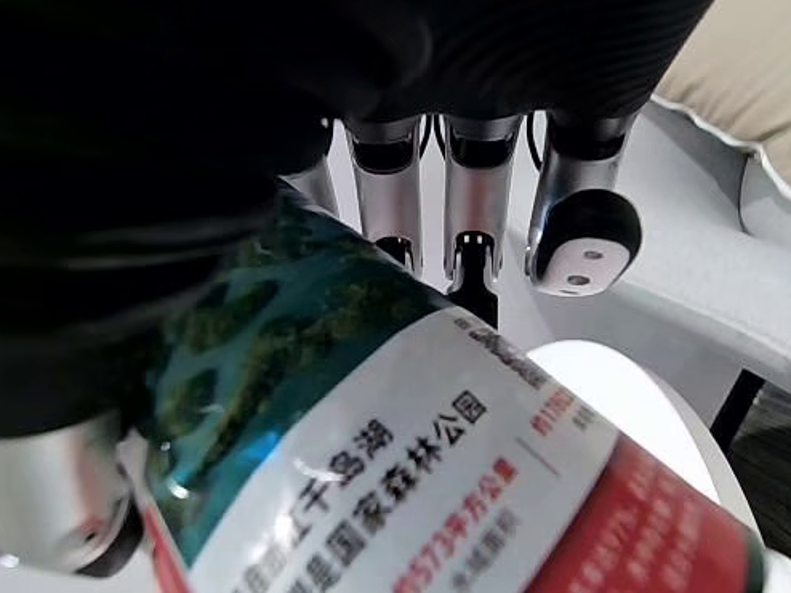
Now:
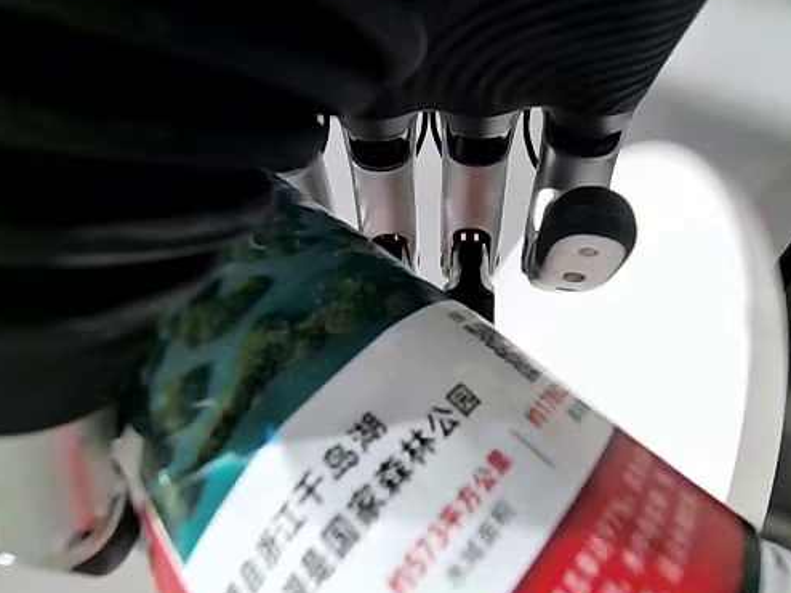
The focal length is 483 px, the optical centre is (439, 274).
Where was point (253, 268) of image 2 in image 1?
moved
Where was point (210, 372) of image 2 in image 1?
moved
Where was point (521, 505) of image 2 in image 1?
moved
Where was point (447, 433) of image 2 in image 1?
moved
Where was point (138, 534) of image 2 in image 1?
on the gripper
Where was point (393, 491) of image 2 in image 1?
moved
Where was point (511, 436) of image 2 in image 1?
moved
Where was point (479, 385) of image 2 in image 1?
moved
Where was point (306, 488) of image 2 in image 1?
moved
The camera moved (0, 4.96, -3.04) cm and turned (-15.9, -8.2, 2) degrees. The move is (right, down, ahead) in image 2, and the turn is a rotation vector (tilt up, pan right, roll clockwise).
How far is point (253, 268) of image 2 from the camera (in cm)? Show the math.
Same point in image 1: it moved, so can't triangulate
Depth ≈ 7.6 cm
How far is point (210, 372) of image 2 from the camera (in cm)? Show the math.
Same point in image 1: it moved, so can't triangulate
Depth ≈ 6.8 cm
